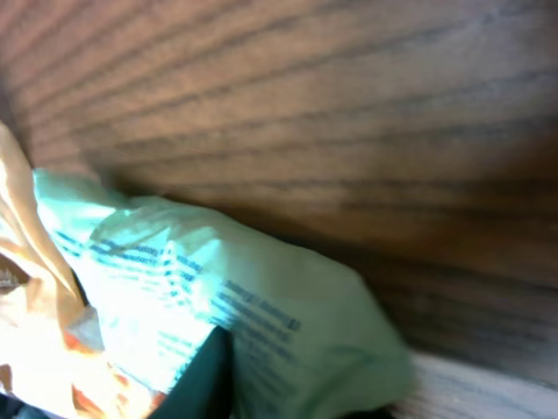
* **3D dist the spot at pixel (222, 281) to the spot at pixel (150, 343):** 0.045 m.
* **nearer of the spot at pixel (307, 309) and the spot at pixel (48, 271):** The spot at pixel (307, 309).
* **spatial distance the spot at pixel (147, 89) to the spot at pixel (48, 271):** 0.121 m.
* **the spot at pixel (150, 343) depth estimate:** 0.112 m.
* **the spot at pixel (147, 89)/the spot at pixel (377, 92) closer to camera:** The spot at pixel (377, 92).
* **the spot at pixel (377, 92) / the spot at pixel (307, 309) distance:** 0.043 m.
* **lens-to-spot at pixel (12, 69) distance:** 0.124 m.
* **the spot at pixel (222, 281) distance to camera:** 0.083 m.
